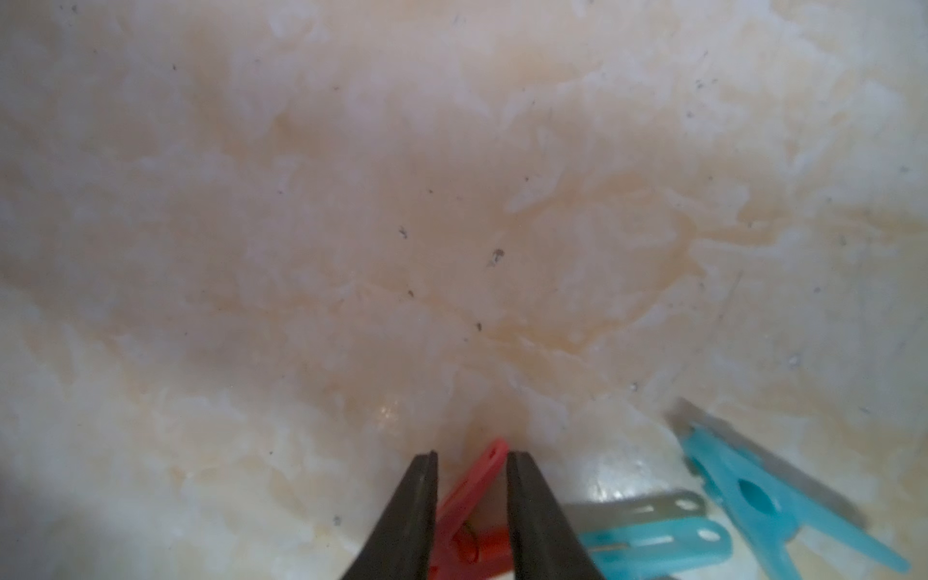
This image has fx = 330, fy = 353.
If I want a cropped picture showing the teal clothespin at (768,508) without the red clothespin at (469,557), should I cut from the left or right side?
Options: left | right
Answer: left
If the image is rotated 180 degrees, which side of the teal clothespin at (768,508) does the red clothespin at (469,557) end up on: left or right?
Options: right | left
Answer: right
